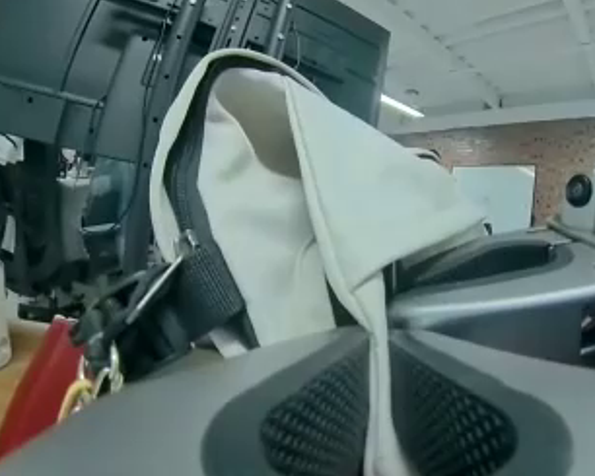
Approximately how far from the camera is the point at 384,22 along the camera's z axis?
2.325 m

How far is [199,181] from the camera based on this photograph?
132 mm

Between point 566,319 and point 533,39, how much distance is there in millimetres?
3596

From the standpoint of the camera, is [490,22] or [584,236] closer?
[584,236]

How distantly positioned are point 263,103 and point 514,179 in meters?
4.170

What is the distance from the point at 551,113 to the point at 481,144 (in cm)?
120.4

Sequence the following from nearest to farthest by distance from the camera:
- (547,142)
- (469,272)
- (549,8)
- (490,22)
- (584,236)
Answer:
(584,236)
(469,272)
(549,8)
(490,22)
(547,142)

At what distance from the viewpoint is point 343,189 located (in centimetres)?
12.6

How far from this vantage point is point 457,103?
3.957m

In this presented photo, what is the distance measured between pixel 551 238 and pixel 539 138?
451.5cm

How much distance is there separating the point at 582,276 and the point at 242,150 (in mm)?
171

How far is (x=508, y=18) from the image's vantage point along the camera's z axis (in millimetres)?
1798

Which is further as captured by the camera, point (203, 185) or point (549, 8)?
point (549, 8)

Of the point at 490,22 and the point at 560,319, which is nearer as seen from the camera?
the point at 560,319

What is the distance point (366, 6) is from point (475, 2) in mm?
1057

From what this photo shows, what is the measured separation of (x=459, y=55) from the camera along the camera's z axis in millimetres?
2738

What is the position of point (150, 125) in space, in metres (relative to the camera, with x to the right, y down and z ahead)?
(-0.305, -0.213, 0.564)

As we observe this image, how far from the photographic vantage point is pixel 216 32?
1.987ft

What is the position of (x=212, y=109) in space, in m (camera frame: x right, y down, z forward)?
(-0.049, -0.069, 0.155)

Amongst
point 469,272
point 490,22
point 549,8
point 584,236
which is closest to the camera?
point 584,236

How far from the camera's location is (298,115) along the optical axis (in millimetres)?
140

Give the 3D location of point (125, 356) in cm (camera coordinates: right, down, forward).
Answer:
(-5.8, 4.0, 9.6)

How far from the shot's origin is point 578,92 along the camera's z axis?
2.497 metres
